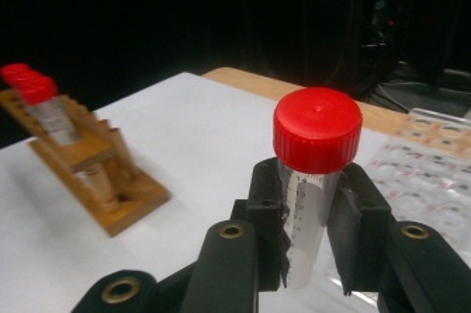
With the wooden rack near x=118, y=192 as the goal, is the required motion of the red cap near x=318, y=117 to the left or to the right in the image?
(A) right (B) left
B
So to get the red cap near x=318, y=117 to the wooden rack near x=118, y=192, are we moving it closer to the camera or farther from the camera?
(A) farther (B) closer
A
Is the width of the red cap near x=318, y=117 too great for fingers that open to 2.9 cm?
(A) No (B) Yes
A
Should the wooden rack near x=118, y=192 go down or up in the frame in order to reach the red cap near x=318, y=117?
(A) up (B) down
A
